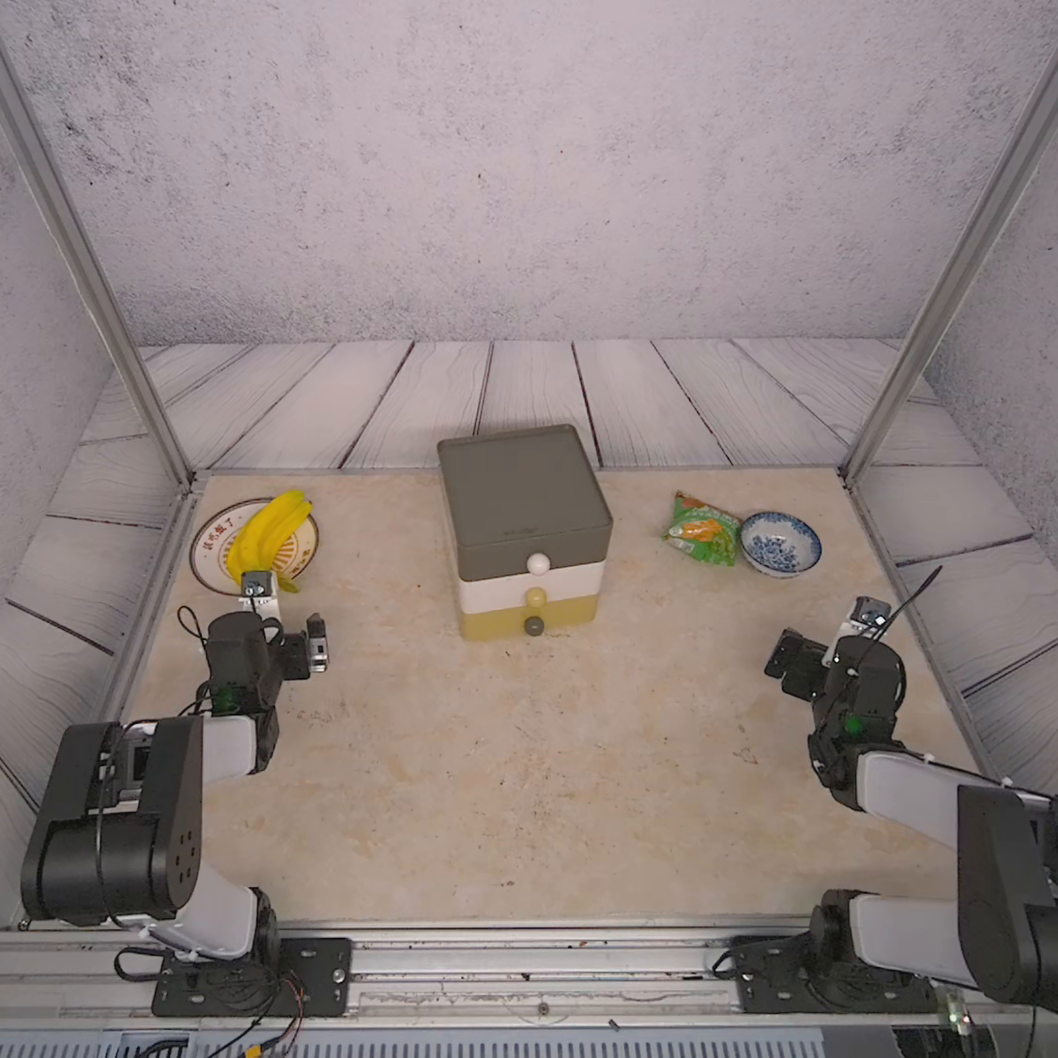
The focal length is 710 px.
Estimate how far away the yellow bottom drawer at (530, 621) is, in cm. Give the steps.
Actual span ≈ 19.5 cm
Edge pixels: (463, 630), (598, 612)
Apparent span = √((598 − 463)² + (630 − 612)²) = 136 px
Distance = focal length × actual span / apparent span = 710 × 19.5 / 136 = 101.8 cm
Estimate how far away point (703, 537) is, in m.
1.085
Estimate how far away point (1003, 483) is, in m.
0.928
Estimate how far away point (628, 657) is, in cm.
100.5
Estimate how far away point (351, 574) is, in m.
1.104
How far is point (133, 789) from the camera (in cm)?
51.5
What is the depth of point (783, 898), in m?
0.803
